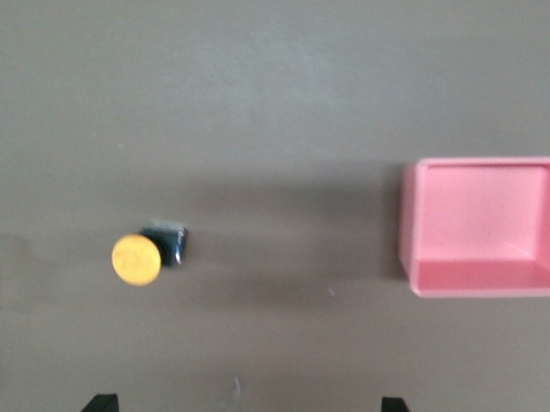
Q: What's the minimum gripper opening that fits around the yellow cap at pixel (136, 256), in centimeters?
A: The width of the yellow cap at pixel (136, 256) is 3.8 cm.
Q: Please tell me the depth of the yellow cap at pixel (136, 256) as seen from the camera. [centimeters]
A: The yellow cap at pixel (136, 256) sits 34.3 cm from the camera.
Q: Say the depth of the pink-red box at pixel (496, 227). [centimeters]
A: The distance from the camera to the pink-red box at pixel (496, 227) is 41.6 cm.
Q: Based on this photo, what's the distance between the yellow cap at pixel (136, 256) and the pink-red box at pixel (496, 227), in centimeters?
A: A string stretched from the yellow cap at pixel (136, 256) to the pink-red box at pixel (496, 227) would measure 32.3 cm.
